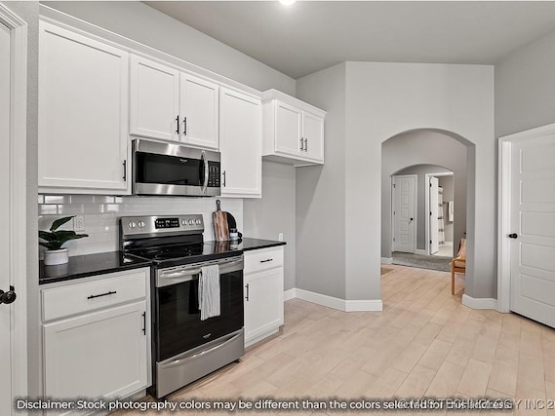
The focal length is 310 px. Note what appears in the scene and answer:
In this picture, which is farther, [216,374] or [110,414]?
[216,374]

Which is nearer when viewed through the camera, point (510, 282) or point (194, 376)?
point (194, 376)

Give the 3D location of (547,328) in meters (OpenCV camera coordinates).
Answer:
(2.78, 1.25, 3.34)

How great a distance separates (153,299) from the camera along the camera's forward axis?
199cm

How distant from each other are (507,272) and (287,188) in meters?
2.79

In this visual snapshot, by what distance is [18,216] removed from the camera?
55.3 inches

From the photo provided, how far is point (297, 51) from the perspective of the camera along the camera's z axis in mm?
3573

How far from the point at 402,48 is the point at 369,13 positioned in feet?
2.82

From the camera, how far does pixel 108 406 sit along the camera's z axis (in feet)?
6.01

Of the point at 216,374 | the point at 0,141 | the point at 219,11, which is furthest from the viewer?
the point at 219,11

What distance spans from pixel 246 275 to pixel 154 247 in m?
0.80

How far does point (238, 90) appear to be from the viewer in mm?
2957

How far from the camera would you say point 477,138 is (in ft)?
12.9

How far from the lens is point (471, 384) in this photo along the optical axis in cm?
230

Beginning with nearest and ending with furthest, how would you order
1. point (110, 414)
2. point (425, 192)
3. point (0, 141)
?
1. point (0, 141)
2. point (110, 414)
3. point (425, 192)

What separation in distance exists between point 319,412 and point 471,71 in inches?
164

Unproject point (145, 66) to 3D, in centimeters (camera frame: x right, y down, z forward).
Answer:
(-97, -104, 226)

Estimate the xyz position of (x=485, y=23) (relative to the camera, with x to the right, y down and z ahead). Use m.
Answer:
(1.99, -1.77, 3.09)

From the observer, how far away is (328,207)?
4012 millimetres

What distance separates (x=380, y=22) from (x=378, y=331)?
120 inches

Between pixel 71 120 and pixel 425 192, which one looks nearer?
pixel 71 120

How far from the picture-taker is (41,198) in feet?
6.67

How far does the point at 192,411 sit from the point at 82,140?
1.86 m
